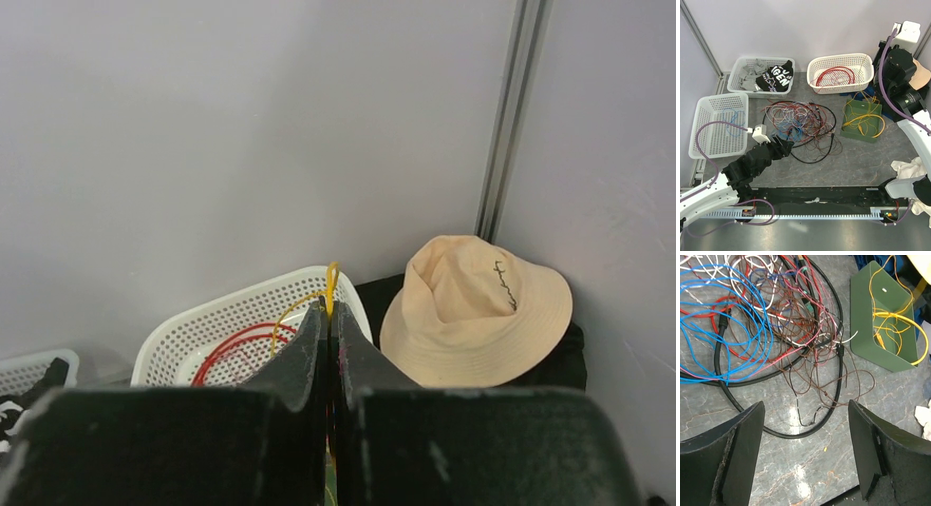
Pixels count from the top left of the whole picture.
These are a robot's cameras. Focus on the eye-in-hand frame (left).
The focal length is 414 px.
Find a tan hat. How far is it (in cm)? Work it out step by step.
Pixel: (475, 311)
Edge pixels: (400, 290), (549, 353)
Apparent span = √((549 - 400)² + (353 - 290)²) = 162 px
Real span ≈ 21.2 cm
Distance from the camera = focal length × real span / apparent span = 414 × 21.2 / 162 = 54.2 cm
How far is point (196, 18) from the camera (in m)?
0.424
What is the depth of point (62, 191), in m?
0.502
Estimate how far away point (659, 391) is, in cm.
48.2
